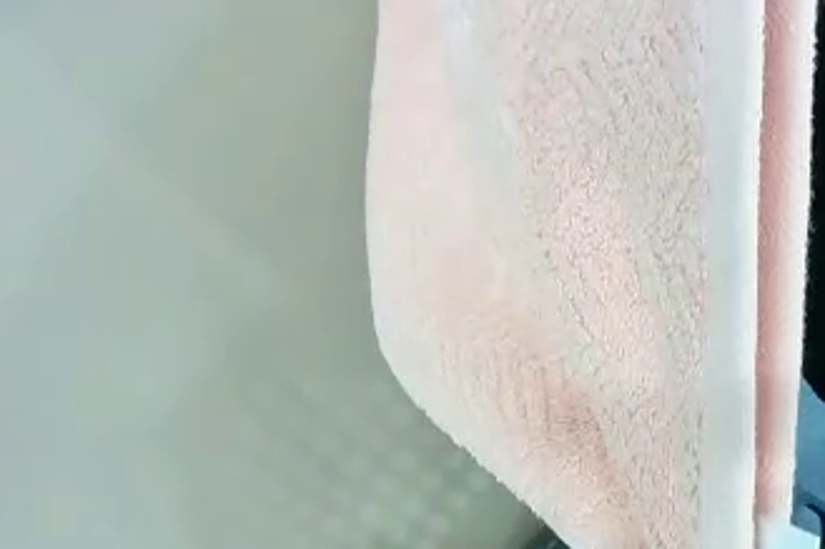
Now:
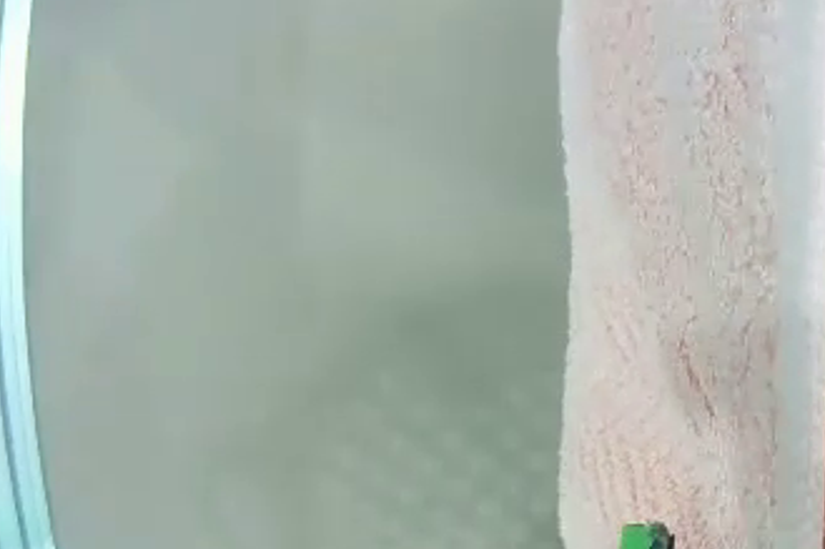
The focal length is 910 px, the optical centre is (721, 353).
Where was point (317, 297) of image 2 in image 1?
[221, 282]
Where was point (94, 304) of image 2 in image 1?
[11, 292]
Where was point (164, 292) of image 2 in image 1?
[78, 279]
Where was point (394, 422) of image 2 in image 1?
[293, 399]
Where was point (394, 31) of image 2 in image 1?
[293, 35]
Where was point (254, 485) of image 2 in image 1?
[163, 463]
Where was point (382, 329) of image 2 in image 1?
[281, 311]
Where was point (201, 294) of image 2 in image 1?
[113, 281]
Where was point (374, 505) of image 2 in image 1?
[275, 479]
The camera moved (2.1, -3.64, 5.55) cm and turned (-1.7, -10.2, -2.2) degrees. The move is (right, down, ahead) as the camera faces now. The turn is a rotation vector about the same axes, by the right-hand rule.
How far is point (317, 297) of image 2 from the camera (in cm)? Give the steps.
In image 1: (221, 282)
Lens distortion: too large to triangulate
Depth ≈ 48.5 cm
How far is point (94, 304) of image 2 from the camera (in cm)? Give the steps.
In image 1: (11, 292)
Lens distortion: too large to triangulate
Depth ≈ 43.5 cm
